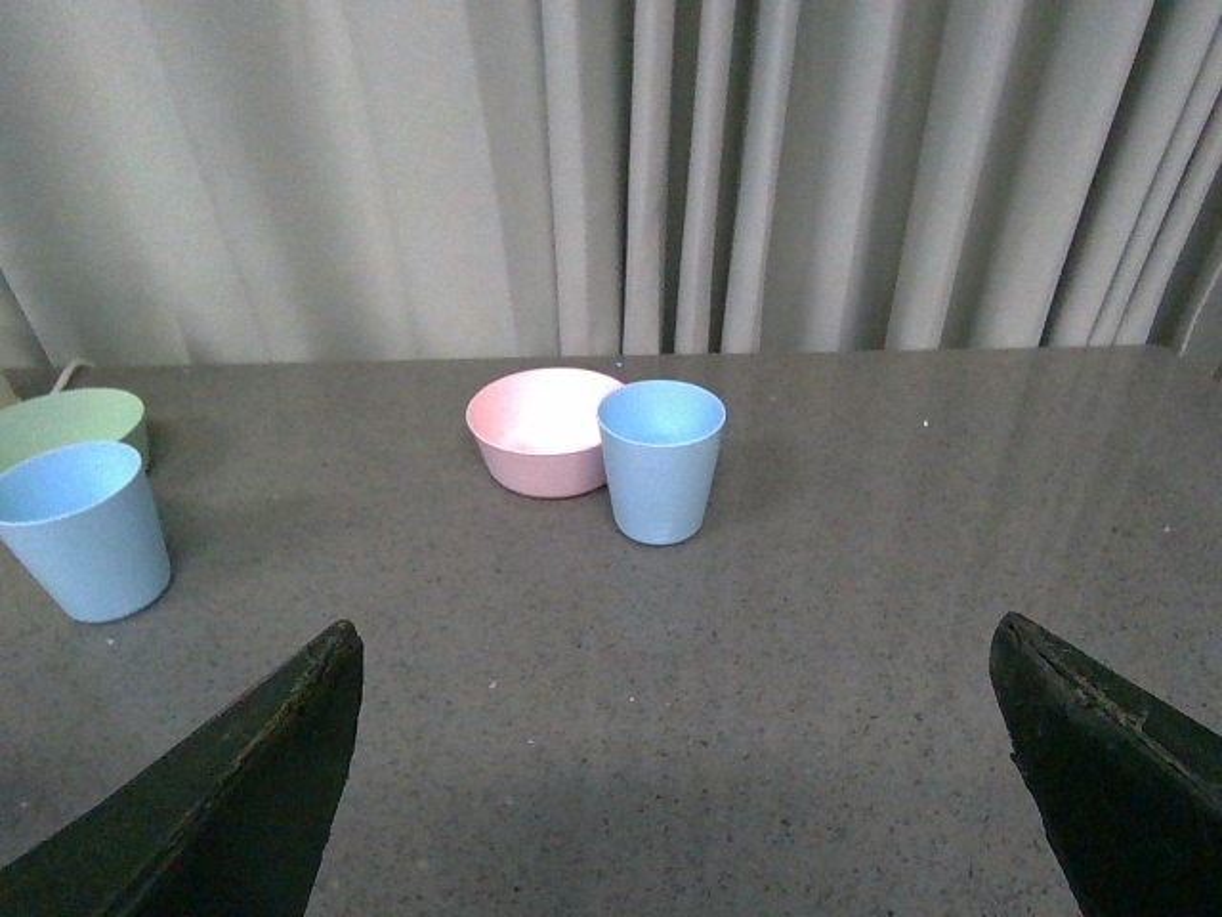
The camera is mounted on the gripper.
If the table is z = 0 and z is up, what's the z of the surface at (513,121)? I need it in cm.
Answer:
20.5
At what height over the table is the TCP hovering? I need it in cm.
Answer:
22.9
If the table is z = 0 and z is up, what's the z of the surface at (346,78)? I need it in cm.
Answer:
23.6
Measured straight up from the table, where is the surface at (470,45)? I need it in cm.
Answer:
25.9
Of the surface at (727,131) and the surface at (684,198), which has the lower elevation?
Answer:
surface at (684,198)
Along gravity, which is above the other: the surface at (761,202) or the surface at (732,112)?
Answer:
surface at (732,112)
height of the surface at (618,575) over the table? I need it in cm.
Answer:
0.0
